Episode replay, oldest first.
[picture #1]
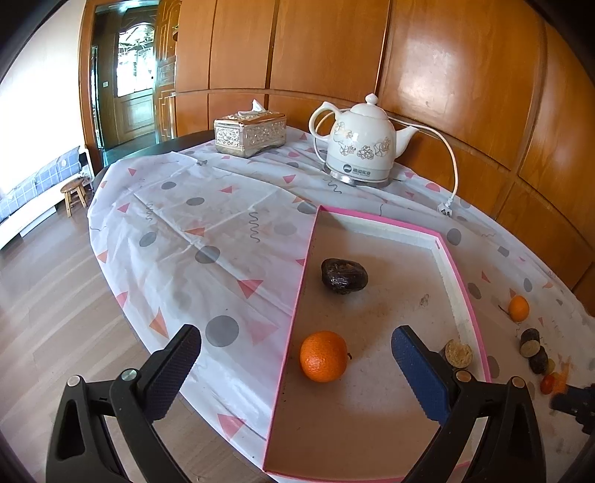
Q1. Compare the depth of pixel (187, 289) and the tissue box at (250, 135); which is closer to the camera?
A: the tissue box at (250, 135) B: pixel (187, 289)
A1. B

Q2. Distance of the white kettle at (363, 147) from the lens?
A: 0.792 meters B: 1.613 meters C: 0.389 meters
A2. C

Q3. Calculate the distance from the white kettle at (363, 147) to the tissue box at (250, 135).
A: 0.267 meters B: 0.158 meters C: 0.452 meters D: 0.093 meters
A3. A

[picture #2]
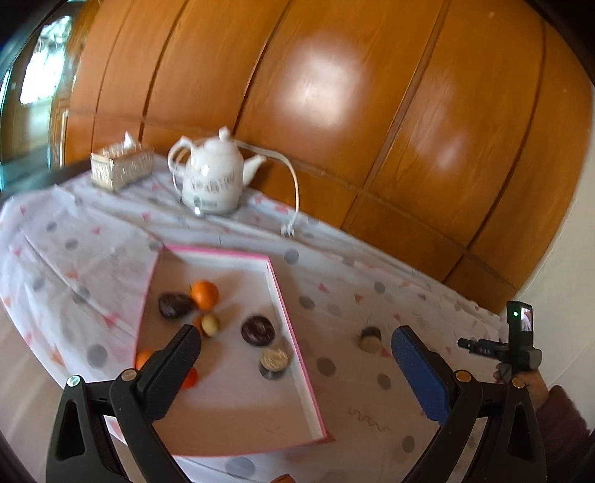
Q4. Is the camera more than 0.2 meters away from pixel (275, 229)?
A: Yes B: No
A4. A

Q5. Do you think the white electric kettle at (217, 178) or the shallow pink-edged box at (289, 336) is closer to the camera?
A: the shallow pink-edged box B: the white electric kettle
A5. A

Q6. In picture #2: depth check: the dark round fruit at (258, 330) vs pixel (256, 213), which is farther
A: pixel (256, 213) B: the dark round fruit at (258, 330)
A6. A

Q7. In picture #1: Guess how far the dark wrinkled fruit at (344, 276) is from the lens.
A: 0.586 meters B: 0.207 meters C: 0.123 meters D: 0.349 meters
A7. B

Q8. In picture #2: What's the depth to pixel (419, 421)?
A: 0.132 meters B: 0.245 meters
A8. B

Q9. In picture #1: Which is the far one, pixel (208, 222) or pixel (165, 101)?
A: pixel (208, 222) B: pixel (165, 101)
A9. B

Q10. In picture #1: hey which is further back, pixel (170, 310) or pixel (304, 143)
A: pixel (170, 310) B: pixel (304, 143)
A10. B

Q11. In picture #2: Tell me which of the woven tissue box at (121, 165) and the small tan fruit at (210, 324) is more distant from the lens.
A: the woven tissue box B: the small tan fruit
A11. A

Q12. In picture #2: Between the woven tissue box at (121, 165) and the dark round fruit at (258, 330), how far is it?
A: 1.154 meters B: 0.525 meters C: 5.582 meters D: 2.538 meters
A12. B

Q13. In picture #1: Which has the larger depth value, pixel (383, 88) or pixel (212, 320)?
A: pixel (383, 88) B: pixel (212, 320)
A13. A

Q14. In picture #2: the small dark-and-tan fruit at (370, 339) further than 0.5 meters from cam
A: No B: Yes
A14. A

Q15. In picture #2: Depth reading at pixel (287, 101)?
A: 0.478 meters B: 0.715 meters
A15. A

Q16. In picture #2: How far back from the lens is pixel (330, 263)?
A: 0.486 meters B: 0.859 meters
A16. A

